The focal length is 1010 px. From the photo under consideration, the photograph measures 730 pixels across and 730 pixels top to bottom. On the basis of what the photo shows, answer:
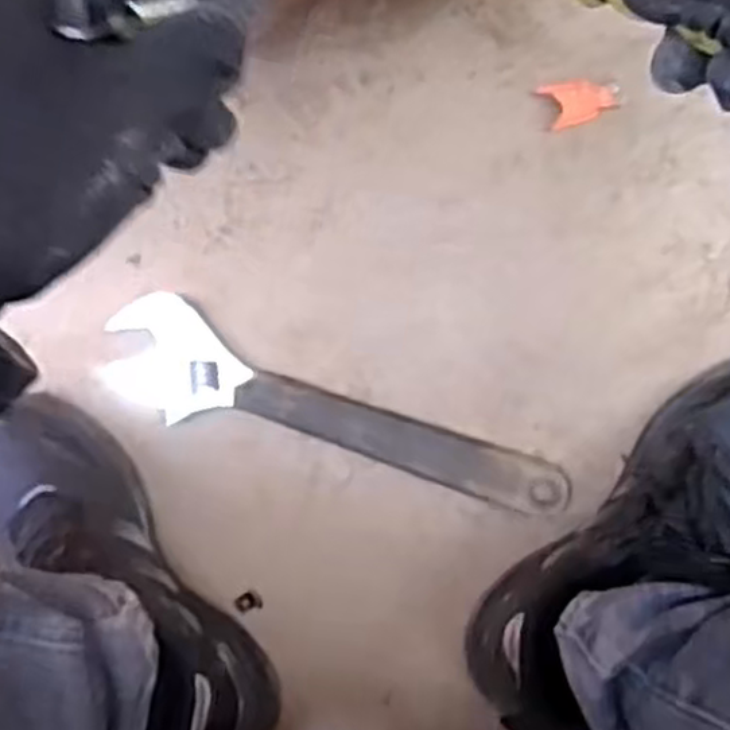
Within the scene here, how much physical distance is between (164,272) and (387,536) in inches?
8.54

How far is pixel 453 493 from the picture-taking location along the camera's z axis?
616 millimetres

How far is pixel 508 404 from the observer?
61.9cm

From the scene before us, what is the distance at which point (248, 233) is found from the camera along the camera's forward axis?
24.94 inches

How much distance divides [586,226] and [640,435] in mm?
131

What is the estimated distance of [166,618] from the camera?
54.3 cm

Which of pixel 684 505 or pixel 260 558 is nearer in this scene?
pixel 684 505

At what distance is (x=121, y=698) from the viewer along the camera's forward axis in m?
0.503

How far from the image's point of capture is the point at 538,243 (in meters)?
0.617

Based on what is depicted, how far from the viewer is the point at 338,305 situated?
625 millimetres

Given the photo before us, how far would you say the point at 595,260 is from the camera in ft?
2.025

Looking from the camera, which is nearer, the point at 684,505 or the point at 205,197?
the point at 684,505

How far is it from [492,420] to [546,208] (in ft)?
0.440

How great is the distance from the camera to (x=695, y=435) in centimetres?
55.8

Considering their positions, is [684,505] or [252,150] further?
[252,150]

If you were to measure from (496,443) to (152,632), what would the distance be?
231 millimetres

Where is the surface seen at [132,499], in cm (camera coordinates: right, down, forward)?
(-14.5, 8.4, 62.8)

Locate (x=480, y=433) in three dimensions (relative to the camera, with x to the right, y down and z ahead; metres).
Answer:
(0.071, 0.042, 0.619)

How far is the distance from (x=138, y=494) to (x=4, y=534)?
3.20 inches

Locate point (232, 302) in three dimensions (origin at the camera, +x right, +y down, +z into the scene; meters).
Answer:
(-0.083, -0.039, 0.631)

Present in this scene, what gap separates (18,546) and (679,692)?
1.234 feet
